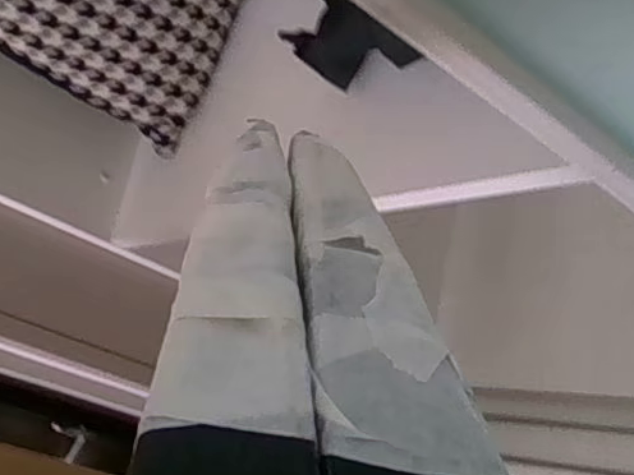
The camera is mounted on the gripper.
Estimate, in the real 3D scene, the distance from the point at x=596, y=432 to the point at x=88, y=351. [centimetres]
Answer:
49.6 centimetres.
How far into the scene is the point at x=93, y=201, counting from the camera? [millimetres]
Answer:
710 millimetres.
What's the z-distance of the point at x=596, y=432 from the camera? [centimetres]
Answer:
85.0 centimetres.
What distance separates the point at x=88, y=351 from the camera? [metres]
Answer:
0.716 metres.
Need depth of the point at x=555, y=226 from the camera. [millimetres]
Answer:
967 millimetres.
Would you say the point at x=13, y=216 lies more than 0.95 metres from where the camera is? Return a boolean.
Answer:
False
